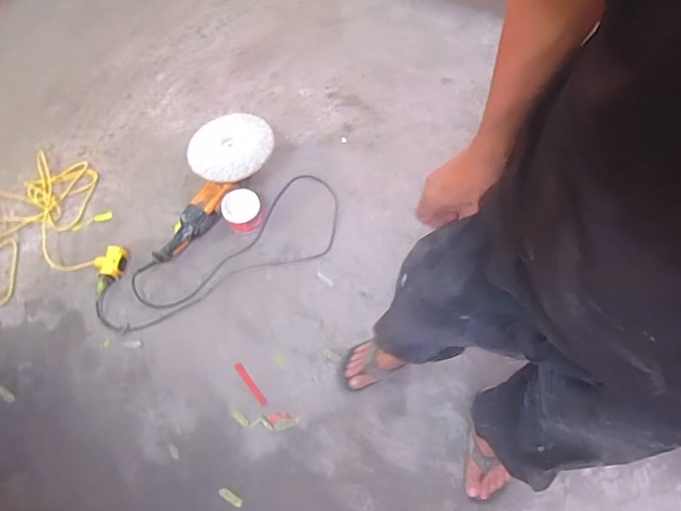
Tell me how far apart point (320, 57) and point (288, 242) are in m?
0.783

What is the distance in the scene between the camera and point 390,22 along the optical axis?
183.7 centimetres

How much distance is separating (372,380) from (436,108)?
3.124 ft

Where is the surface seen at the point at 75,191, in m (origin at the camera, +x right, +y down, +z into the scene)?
(-0.779, -0.189, 1.461)

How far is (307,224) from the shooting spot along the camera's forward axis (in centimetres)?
142.3

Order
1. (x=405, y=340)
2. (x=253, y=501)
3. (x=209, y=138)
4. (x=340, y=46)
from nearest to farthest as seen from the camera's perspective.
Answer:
(x=405, y=340) → (x=253, y=501) → (x=209, y=138) → (x=340, y=46)

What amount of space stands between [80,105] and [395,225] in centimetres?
111.1

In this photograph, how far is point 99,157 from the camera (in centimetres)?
152.2

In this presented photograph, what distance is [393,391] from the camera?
1.198m

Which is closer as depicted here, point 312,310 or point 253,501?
point 253,501

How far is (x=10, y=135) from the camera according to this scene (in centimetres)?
154.4

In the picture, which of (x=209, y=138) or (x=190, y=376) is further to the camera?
(x=209, y=138)

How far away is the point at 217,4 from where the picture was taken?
1871 millimetres

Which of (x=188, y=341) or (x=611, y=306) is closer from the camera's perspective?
(x=611, y=306)

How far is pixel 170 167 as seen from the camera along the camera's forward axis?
1.502 meters

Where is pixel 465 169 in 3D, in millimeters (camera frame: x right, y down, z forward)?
(137, -94, 524)

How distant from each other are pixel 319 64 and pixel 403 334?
131.5cm

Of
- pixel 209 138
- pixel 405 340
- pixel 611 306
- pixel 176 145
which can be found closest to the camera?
pixel 611 306

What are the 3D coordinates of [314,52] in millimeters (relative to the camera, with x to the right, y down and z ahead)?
(-94, -745, 1777)

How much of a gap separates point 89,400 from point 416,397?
0.780 meters

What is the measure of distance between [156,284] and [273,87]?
0.805 metres

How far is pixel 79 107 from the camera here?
1.618 m

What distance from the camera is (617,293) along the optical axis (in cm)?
30.0
